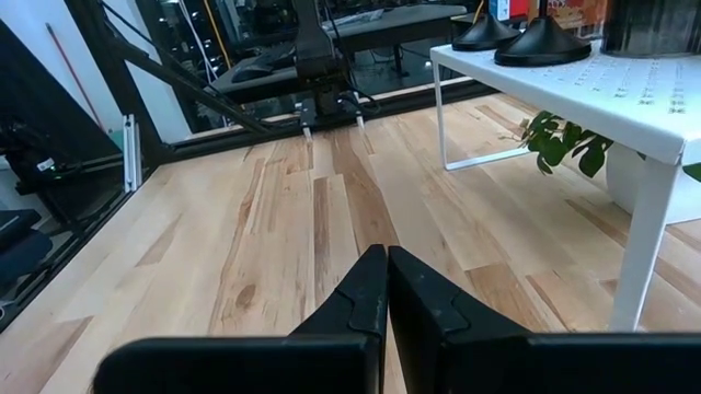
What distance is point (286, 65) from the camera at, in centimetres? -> 104.7 cm
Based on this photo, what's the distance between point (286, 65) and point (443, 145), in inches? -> 28.7 in
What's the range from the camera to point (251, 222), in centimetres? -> 45.8 cm
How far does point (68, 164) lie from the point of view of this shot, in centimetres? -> 73.1 cm
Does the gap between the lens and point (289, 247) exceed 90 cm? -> no
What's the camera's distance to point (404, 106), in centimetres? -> 72.8 cm
